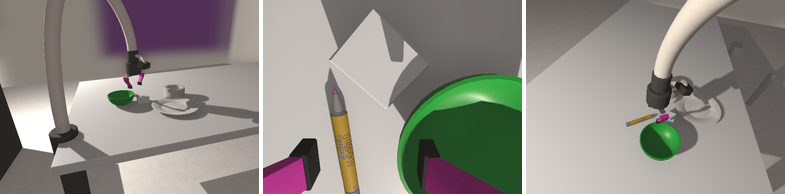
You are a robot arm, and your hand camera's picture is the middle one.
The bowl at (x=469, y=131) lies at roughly 18 centimeters from the camera.
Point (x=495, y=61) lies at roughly 16 centimeters from the camera.
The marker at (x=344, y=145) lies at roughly 17 centimeters from the camera.
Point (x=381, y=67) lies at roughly 13 centimeters from the camera.
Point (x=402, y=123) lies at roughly 18 centimeters from the camera.
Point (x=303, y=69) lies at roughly 16 centimeters from the camera.
